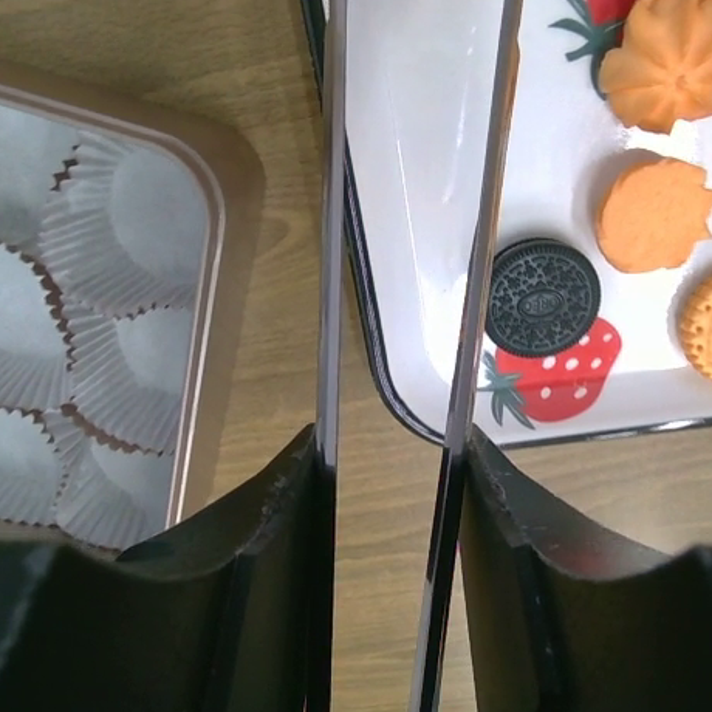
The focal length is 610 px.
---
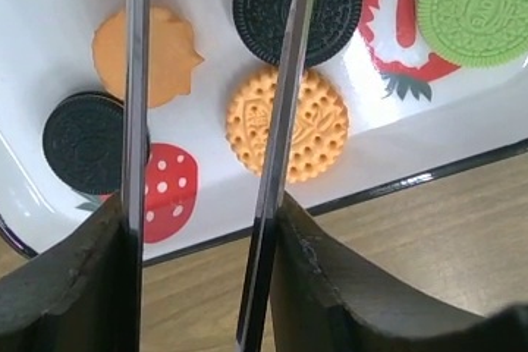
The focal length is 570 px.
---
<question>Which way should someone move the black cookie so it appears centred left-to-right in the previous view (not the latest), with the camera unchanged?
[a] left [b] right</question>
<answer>a</answer>
